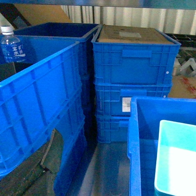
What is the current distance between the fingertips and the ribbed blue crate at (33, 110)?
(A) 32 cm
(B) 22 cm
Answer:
(A) 32 cm
